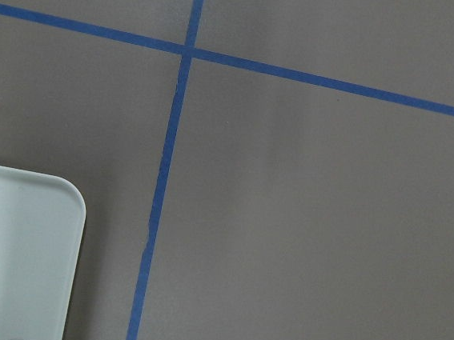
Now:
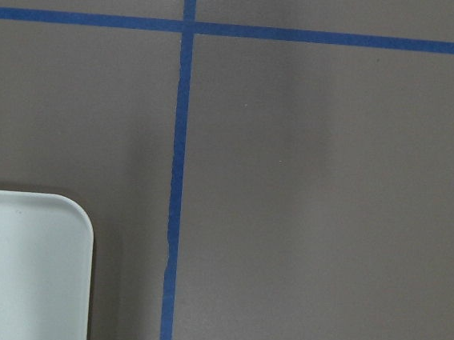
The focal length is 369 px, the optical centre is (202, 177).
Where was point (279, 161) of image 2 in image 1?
[249, 171]
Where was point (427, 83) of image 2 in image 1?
[374, 124]
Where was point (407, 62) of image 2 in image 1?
[360, 104]
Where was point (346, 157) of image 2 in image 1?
[303, 175]
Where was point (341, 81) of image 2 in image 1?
[306, 113]
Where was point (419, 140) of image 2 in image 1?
[362, 168]
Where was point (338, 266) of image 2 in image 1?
[287, 263]
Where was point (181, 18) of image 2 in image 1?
[183, 43]
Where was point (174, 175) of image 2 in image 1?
[160, 172]
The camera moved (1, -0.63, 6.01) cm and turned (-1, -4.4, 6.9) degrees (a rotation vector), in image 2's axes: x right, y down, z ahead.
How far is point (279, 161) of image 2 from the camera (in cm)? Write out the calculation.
Same point in image 1: (249, 171)
Lens distortion: small
With the camera's turn undone = (249, 171) rotated by (1, 4.4, -6.9) degrees = (277, 157)
Parallax in y = 157 - 161 = -4 px, too small to triangulate
Depth: about 31.5 cm
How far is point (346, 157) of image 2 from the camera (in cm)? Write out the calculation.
Same point in image 1: (303, 175)
Lens distortion: small
With the camera's turn undone = (303, 175) rotated by (1, 4.4, -6.9) degrees = (333, 154)
Parallax in x = 333 - 346 = -13 px
Pixels from centre = 333 - 202 = 131 px
Depth = (focal length * move right - pixels from centre * move ahead) / parallax = (369 * 1 - 131 * 6.01) / (-13) = (369 - 787.31) / (-13) = -418.31 / (-13) = 32.2 cm
